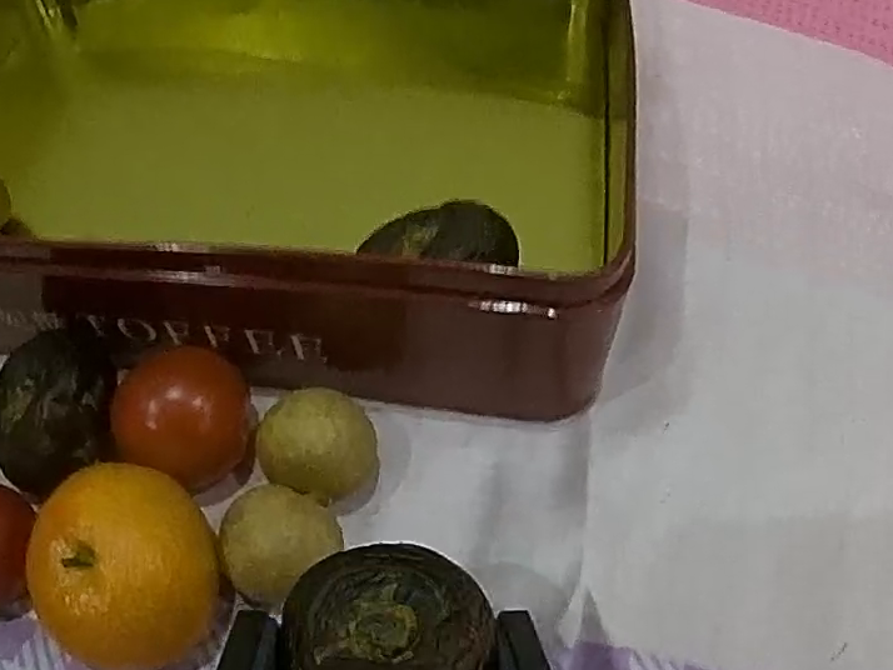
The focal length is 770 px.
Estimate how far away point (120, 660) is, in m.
0.139
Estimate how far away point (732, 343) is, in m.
0.179
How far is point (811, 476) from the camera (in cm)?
16.2
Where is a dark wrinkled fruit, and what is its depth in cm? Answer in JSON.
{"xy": [387, 630], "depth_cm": 10.8}
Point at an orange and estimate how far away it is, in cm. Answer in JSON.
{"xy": [123, 551], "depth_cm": 13.6}
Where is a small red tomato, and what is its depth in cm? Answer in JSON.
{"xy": [179, 405], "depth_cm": 15.9}
